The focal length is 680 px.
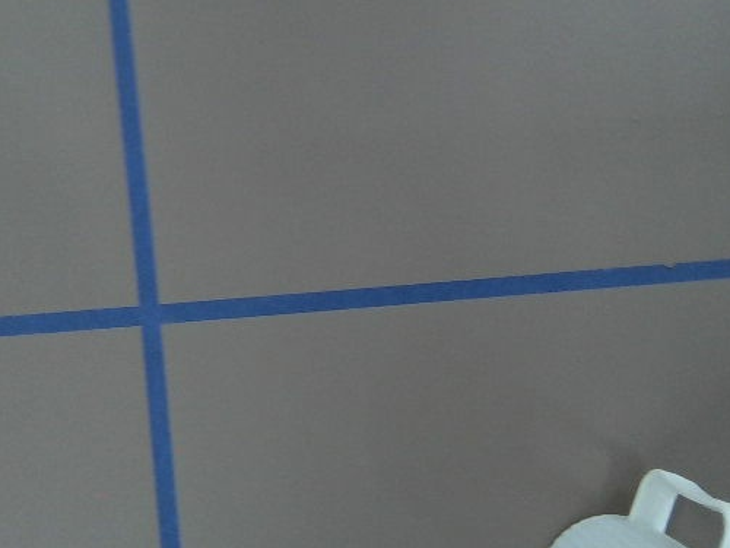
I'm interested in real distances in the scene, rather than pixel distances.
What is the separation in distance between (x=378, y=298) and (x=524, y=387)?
0.087 meters

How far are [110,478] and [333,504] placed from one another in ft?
0.364

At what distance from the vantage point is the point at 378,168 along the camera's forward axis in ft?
1.134

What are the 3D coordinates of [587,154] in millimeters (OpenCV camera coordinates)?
(114, -62, 353)

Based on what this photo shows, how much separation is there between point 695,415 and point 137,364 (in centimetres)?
28.4

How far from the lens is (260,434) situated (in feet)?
1.103

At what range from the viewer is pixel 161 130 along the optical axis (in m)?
0.339

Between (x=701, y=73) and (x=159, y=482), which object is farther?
(x=701, y=73)

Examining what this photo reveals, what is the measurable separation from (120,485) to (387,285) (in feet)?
0.542

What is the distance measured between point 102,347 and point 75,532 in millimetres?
92

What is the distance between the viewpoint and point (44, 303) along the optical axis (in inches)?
13.06

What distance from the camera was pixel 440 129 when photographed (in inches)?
13.72

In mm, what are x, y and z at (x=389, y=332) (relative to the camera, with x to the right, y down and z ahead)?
(12, 30, 343)

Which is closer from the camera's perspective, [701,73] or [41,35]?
[41,35]

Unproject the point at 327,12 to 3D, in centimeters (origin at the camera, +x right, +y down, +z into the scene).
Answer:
(-1.9, -13.3, 34.7)

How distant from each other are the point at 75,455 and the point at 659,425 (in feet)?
0.963

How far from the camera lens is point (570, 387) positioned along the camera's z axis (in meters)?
0.347

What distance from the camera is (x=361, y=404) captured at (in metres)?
0.340

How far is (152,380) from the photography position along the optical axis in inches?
13.15

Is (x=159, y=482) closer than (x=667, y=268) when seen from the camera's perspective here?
Yes

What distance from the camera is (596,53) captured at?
356mm
